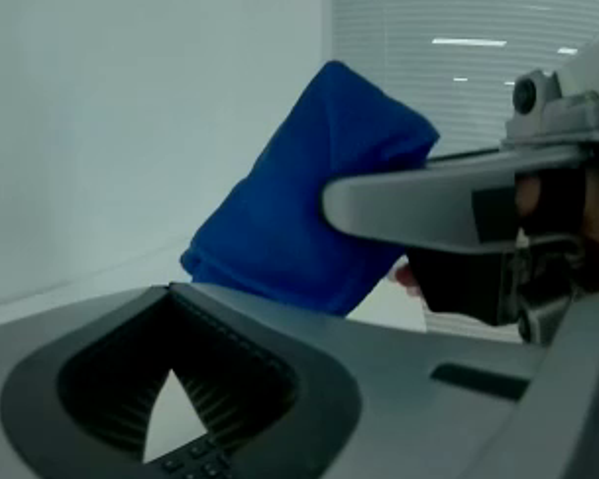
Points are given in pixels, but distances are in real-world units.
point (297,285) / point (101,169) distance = 469 mm
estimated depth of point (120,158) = 471 mm
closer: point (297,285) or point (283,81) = point (297,285)
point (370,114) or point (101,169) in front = point (370,114)
